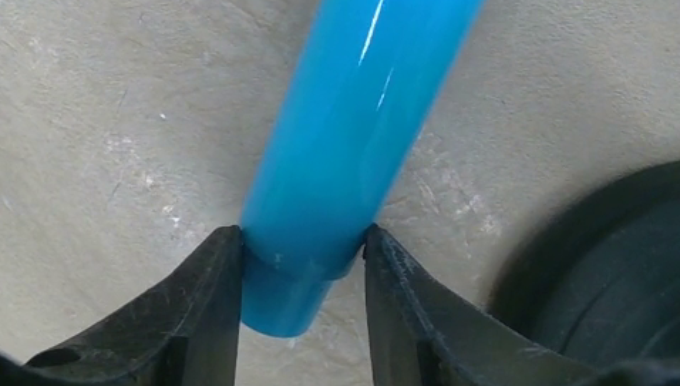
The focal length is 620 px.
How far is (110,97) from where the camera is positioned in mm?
156

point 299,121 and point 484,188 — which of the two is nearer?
point 299,121

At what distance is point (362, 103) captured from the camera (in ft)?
0.40

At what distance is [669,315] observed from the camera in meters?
0.17

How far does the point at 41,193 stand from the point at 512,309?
0.13 m

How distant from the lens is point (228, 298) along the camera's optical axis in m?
0.12

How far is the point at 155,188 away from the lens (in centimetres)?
16.5

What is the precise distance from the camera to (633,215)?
0.16 meters

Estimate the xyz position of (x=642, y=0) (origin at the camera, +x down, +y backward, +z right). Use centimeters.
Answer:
(-4.8, -15.4, 7.5)

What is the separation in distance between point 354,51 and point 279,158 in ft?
0.10

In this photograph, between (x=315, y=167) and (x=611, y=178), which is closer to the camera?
(x=315, y=167)

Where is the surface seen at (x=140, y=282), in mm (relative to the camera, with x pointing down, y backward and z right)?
(26, -175, -57)

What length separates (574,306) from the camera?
0.558ft

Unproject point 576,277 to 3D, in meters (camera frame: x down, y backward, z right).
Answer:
(0.022, -0.169, 0.063)

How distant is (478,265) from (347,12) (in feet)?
0.29

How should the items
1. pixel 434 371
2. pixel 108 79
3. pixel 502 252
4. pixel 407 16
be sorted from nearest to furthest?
pixel 434 371
pixel 407 16
pixel 108 79
pixel 502 252

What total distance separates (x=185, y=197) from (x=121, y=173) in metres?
0.02

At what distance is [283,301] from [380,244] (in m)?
0.03

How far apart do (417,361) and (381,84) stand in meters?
0.06

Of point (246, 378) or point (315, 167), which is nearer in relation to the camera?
point (315, 167)

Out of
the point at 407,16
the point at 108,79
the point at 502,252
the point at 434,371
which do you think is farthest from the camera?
the point at 502,252

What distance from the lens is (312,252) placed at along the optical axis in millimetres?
139

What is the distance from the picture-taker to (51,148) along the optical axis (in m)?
0.16
